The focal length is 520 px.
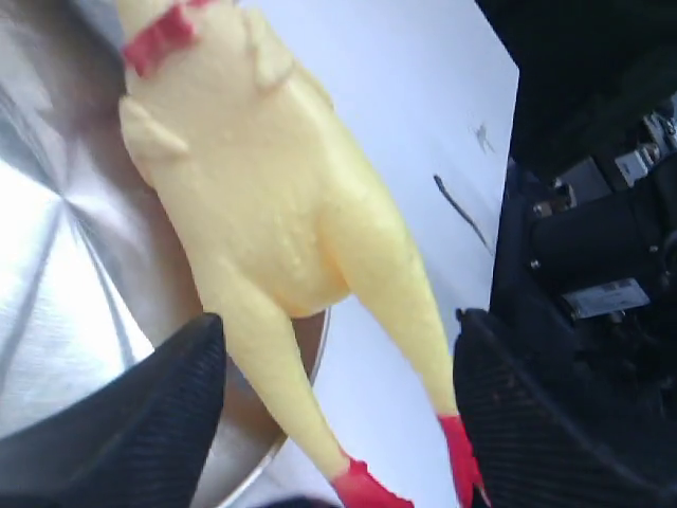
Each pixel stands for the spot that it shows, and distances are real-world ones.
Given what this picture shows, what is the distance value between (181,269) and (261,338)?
0.066 meters

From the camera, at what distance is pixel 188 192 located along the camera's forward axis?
192 millimetres

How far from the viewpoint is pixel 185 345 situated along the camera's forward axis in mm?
96

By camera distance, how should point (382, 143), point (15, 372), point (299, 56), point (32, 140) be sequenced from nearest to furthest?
1. point (15, 372)
2. point (32, 140)
3. point (299, 56)
4. point (382, 143)

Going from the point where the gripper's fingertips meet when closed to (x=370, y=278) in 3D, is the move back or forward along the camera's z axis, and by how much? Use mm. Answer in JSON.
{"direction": "forward", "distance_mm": 57}

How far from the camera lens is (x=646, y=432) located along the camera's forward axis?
0.069 meters

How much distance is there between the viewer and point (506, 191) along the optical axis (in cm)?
55.0

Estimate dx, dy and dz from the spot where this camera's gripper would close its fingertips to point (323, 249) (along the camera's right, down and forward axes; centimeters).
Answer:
(-0.6, -2.5, 6.3)

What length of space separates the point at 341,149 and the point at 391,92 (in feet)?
0.899

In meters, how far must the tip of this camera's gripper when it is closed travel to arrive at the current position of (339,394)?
0.171

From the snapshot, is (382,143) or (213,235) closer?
(213,235)

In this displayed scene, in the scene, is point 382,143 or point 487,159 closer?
point 382,143

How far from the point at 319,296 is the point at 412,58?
13.86 inches

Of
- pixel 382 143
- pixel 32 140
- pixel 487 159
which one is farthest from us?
pixel 487 159

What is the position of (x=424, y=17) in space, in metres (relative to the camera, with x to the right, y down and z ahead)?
(0.090, -0.217, 0.533)

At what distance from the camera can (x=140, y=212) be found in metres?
0.228

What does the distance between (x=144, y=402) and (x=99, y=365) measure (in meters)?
0.136

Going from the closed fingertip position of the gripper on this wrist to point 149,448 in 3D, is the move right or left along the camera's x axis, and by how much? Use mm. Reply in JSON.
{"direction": "left", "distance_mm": 28}

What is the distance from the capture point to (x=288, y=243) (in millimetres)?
184

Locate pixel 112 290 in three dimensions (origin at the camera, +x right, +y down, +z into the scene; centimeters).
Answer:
(-8.9, 2.4, 20.9)

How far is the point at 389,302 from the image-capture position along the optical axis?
17.7 centimetres

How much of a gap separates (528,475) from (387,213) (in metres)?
0.104

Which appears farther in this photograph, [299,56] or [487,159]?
[487,159]

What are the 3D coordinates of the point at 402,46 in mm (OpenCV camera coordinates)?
(60, -168, 475)

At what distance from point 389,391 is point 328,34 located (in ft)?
0.849

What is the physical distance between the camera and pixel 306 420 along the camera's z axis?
0.189m

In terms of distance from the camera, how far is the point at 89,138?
0.221 m
